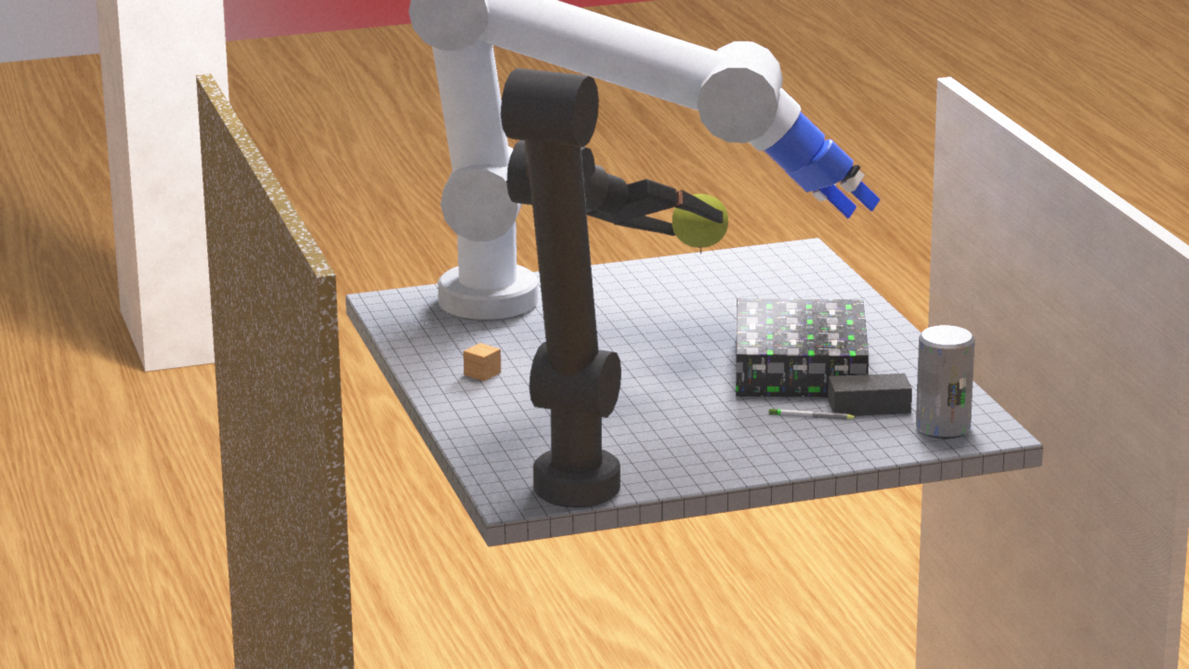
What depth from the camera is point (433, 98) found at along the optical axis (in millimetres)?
7362

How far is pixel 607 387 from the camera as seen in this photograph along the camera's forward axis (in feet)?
10.623

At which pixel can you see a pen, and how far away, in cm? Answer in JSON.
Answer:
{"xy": [810, 413], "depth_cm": 348.6}

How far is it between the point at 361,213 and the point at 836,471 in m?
3.357

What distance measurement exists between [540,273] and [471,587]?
1775 mm

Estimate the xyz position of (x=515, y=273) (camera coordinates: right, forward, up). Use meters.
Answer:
(-0.105, 3.816, 0.081)

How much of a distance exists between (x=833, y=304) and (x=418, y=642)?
51.01 inches

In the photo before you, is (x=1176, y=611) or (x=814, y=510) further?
(x=814, y=510)

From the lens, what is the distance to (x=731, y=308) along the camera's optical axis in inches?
150.23

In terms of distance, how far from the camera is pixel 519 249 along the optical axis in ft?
20.836

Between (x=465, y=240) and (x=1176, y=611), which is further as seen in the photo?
(x=465, y=240)

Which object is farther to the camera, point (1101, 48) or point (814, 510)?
point (1101, 48)

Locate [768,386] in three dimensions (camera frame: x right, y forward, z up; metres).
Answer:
(0.214, 3.542, -0.063)

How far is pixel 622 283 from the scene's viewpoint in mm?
3903

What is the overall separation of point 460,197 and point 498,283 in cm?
13.6

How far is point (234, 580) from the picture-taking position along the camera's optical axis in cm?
394.0

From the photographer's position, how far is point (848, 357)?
3.522 metres

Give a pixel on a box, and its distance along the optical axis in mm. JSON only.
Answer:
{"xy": [798, 346], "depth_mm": 3549}

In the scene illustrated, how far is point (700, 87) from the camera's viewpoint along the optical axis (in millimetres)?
3633
